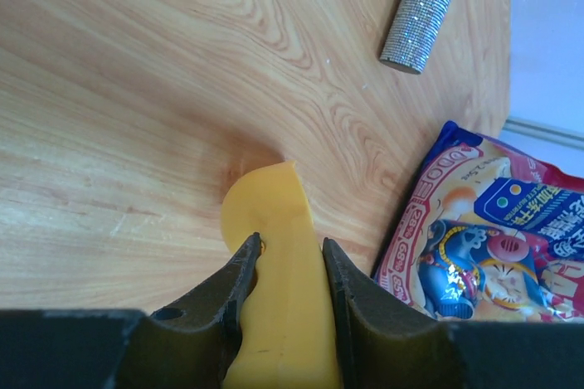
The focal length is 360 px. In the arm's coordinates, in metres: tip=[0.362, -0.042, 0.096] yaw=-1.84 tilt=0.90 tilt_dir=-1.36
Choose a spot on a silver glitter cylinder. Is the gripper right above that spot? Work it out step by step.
Silver glitter cylinder: at (419, 17)
Where the gripper would land: (248, 219)
Gap right in the picture ≈ 0.219 m
Gap up in the picture ≈ 0.078 m
Picture right, in the arm's axes = (cos(yaw), sin(yaw)) = (cos(-1.84), sin(-1.84)) = (-0.266, -0.964)
Picture up, in the arm's axes = (-sin(yaw), cos(yaw)) = (0.964, -0.266)
Move = gap right × picture right + gap up × picture up = 0.219 × (-0.266, -0.964) + 0.078 × (0.964, -0.266) = (0.017, -0.232) m
Goal = tip + move = (0.362, -0.042) + (0.017, -0.232) = (0.379, -0.274) m
Distance to move = √(0.017² + (-0.232)²) = 0.233 m
Lined up (within 0.02 m)? 0.233 ≥ 0.02, so no
